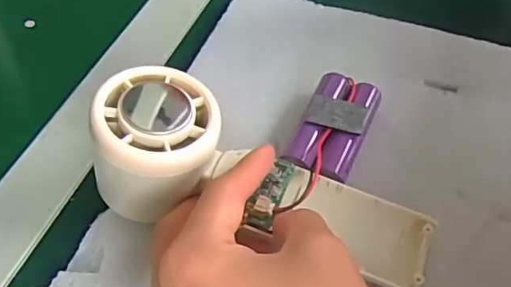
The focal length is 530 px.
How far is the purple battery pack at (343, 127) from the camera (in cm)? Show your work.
Endpoints: (348, 77), (308, 170)
Actual span ≈ 5.5 cm
Span in the image = √((348 - 308)² + (170 - 77)²) = 101 px
Depth = focal length · actual span / span in the image = 530 · 5.5 / 101 = 28.9 cm
